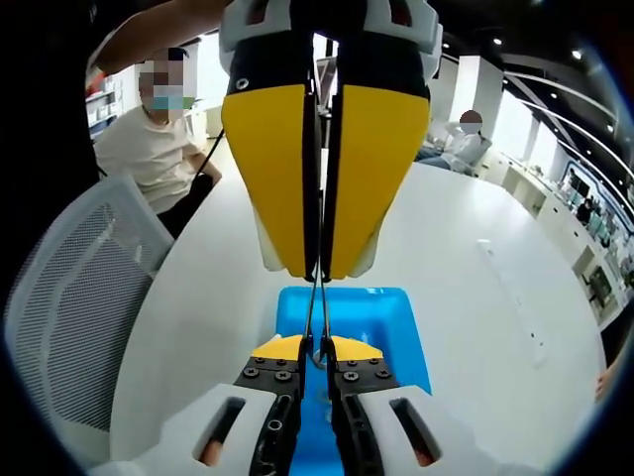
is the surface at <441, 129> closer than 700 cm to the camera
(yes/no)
yes

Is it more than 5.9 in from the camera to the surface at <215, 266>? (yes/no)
yes

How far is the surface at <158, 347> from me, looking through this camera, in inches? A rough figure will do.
6 in

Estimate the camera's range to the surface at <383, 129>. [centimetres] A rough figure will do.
4 cm

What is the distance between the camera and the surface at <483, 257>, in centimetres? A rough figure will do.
32 cm

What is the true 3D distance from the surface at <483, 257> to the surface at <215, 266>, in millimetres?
469 mm

